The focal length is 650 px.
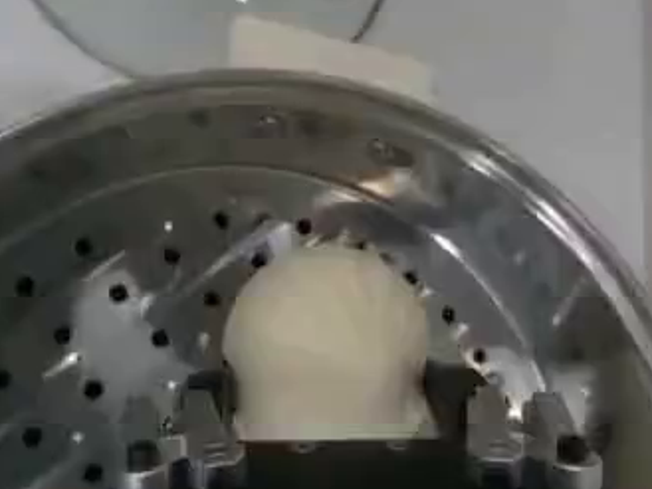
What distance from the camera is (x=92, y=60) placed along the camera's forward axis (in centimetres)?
41.6

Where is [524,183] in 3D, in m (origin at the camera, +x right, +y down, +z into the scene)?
(0.068, -0.021, 0.226)

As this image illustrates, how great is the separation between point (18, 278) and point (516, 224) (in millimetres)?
181

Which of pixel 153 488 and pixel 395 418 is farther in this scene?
pixel 395 418

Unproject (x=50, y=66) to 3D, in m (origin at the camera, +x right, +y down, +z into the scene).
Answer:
(-0.178, -0.115, 0.407)

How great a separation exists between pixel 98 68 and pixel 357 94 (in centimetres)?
26.5

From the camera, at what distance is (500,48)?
1.708ft

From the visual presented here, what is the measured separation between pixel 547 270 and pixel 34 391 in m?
0.192

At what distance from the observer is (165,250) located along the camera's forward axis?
25.6cm

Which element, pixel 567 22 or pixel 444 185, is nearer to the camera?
pixel 444 185

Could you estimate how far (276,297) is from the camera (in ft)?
0.626

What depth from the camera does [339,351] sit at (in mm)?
181

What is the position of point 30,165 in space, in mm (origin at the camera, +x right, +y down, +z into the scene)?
(-83, -22, 178)

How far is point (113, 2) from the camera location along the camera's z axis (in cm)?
42.8

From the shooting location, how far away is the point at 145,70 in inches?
16.62

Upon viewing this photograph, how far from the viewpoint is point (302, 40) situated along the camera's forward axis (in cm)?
45.8

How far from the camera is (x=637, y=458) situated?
23.3 cm

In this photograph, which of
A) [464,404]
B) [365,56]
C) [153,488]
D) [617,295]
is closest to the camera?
[153,488]

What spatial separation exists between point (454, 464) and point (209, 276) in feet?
0.484

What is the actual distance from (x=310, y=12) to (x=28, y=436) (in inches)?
14.09

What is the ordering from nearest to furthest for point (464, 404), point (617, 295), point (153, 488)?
1. point (153, 488)
2. point (464, 404)
3. point (617, 295)

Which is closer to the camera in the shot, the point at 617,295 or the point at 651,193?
the point at 617,295

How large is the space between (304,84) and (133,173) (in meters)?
0.075
